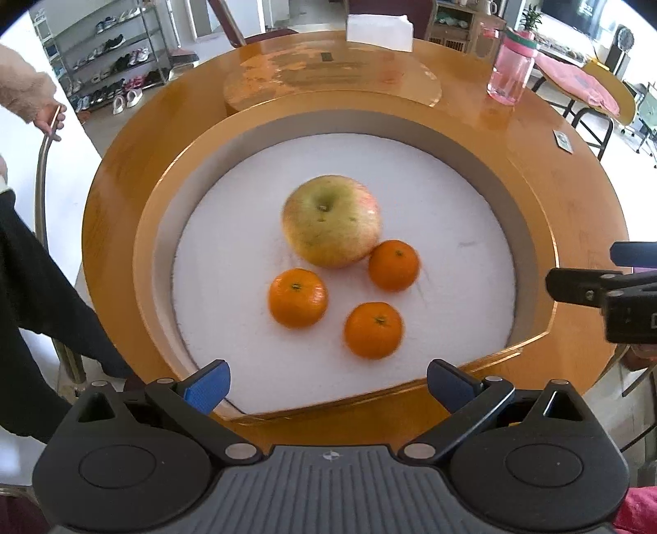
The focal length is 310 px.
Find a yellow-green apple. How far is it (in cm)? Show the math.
Location: (331, 219)
Endpoints: (286, 239), (376, 203)
Apparent span = √((376 - 286)² + (239 - 203)²) = 97 px
Physical span ≈ 8.0 cm
Distance from the camera = focal length · physical span / apparent span = 310 · 8.0 / 97 = 25.6 cm
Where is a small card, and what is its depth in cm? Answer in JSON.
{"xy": [562, 139], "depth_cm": 43.0}
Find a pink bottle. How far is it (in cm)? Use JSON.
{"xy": [514, 63], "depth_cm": 38.3}
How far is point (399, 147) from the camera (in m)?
0.345
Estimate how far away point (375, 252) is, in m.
0.247
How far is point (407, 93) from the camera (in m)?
0.383
